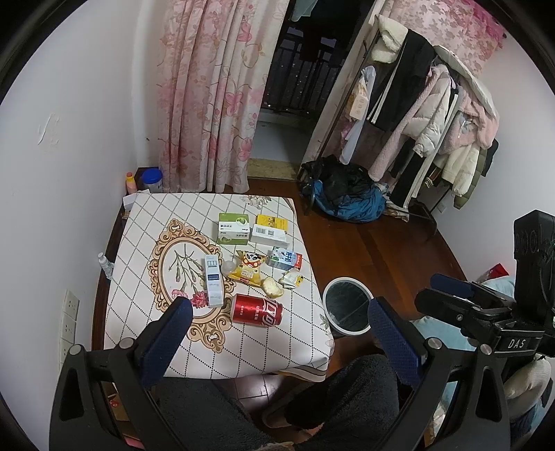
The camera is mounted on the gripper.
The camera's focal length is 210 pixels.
camera-to-red can distance: 435 mm.
the red can length: 110 mm.
